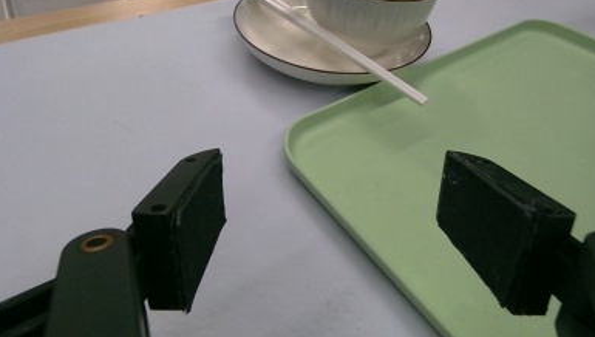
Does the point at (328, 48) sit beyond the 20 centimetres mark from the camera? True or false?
true
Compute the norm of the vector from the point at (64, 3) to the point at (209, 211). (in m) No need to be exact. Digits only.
2.21
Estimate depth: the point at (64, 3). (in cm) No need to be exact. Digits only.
173
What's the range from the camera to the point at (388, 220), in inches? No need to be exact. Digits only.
8
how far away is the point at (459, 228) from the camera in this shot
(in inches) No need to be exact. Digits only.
4
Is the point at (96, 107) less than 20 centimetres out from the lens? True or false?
false
